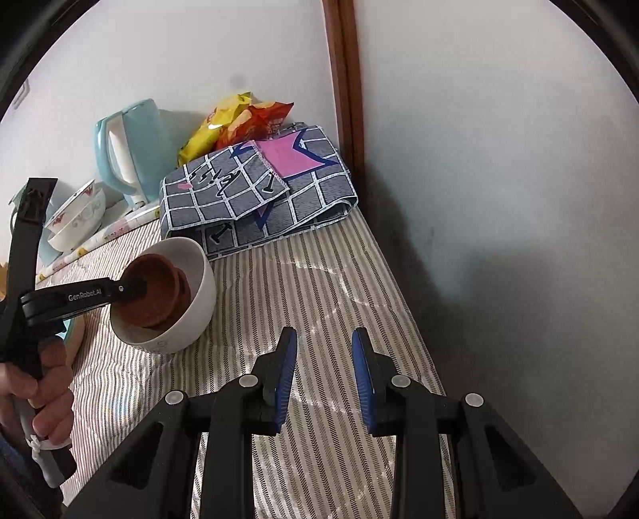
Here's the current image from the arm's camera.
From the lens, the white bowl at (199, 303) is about 181mm away.
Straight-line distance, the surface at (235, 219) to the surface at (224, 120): 227mm.
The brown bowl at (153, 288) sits 194mm from the camera.
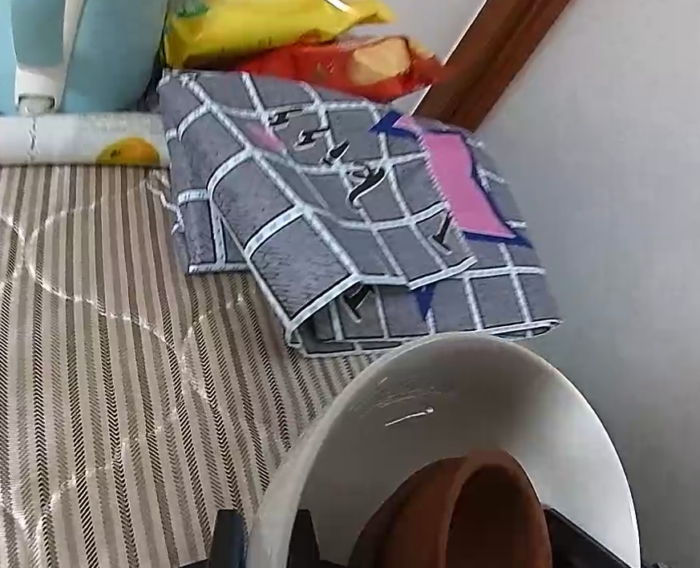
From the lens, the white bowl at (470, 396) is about 137mm away.
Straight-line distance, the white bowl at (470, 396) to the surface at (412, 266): 168mm.
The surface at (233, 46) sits 343mm from the camera.
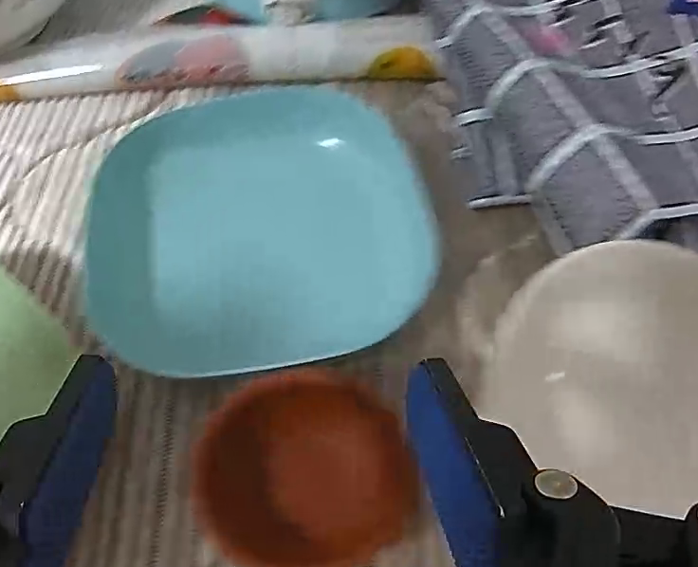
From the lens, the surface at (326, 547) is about 178mm away.
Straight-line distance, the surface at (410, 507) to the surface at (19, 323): 162mm.
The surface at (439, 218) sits 270mm from the camera.
